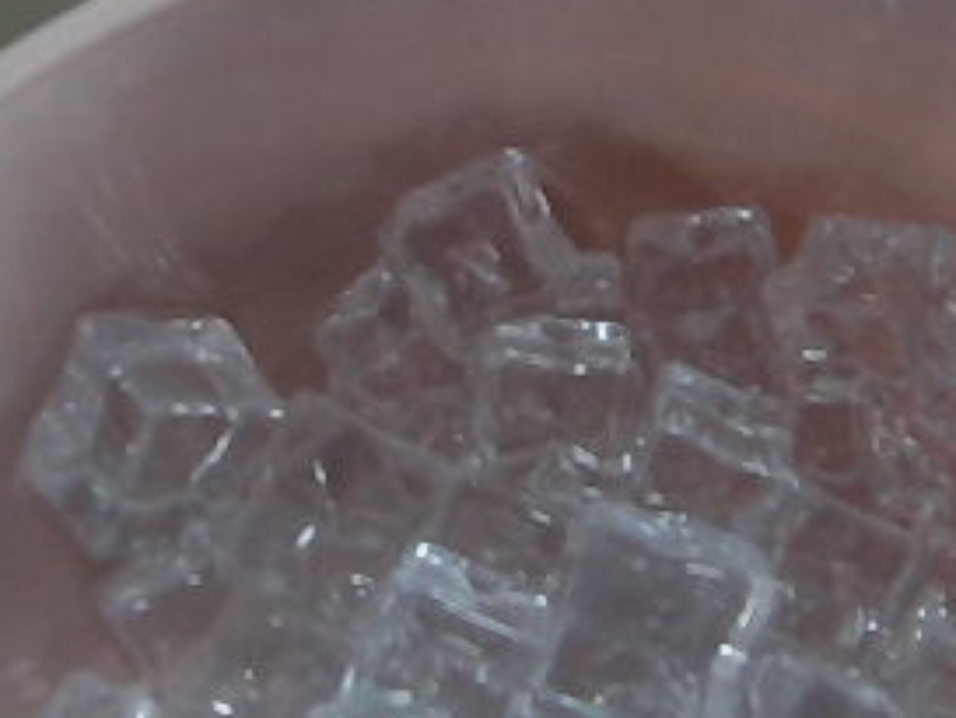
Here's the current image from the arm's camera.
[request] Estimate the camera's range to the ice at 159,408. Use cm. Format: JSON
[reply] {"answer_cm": 20}
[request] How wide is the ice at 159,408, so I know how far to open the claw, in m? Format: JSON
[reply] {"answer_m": 0.03}
